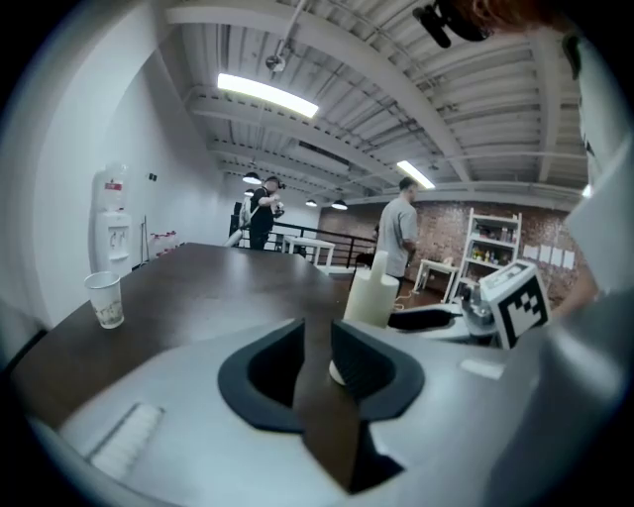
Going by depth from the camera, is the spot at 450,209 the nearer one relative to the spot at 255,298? No
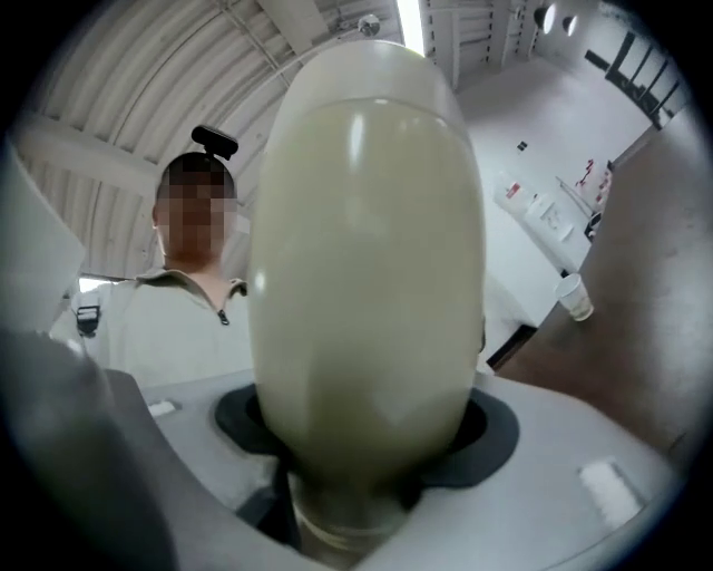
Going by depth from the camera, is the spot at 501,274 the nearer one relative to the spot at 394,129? No
